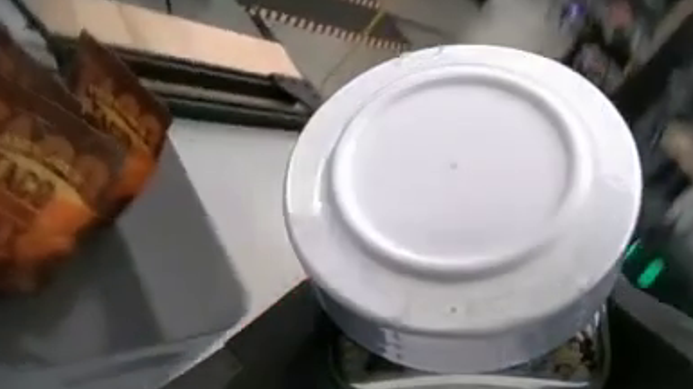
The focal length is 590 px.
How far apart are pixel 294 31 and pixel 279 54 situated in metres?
1.99

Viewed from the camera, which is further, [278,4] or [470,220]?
[278,4]

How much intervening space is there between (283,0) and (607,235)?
9.542 ft

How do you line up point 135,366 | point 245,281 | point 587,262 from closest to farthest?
point 587,262, point 135,366, point 245,281

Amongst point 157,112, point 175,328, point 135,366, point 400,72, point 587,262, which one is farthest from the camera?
point 175,328

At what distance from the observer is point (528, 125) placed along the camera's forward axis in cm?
8.1

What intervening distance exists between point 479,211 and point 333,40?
2.90 metres

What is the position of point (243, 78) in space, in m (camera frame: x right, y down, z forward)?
(-0.111, -0.128, 0.660)

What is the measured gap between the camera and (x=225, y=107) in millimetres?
611

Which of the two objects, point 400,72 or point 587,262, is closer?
point 587,262

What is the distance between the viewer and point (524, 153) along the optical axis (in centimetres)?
7.8

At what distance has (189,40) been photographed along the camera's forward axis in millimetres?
673

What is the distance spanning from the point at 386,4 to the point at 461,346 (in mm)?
3681

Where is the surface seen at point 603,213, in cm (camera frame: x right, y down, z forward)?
(3.3, 0.2, 7.2)

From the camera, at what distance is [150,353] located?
0.32 m

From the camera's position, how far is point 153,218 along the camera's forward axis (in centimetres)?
40.7

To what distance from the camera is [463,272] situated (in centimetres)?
7.2

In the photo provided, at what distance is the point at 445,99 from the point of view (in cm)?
8.6

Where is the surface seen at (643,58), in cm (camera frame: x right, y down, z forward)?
(142.6, -65.3, 266.1)

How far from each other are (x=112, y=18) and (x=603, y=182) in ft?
2.06

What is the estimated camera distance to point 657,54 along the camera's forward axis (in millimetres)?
2635

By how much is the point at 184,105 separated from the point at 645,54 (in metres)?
2.67

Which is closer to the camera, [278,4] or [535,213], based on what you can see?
[535,213]
